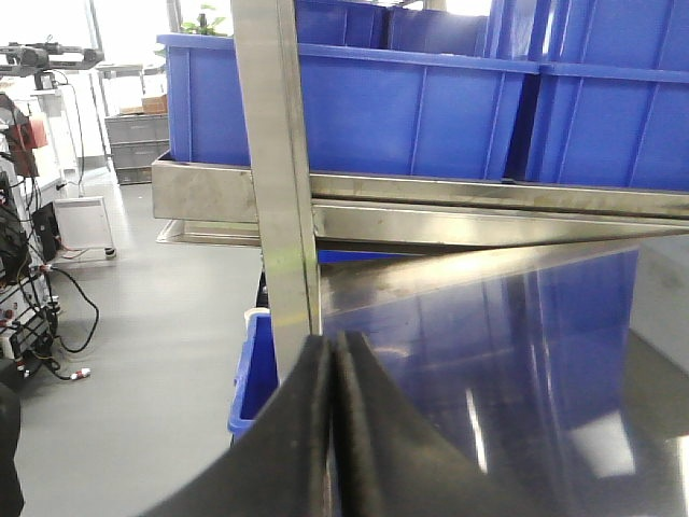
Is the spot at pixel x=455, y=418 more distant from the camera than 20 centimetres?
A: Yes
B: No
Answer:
A
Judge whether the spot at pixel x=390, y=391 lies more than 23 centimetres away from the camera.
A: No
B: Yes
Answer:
A
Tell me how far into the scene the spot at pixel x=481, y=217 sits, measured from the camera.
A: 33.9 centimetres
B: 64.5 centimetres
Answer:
B
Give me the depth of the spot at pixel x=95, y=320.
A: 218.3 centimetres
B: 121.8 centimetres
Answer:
A
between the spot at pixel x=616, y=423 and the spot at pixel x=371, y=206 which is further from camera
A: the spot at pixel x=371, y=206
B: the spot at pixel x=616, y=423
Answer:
A
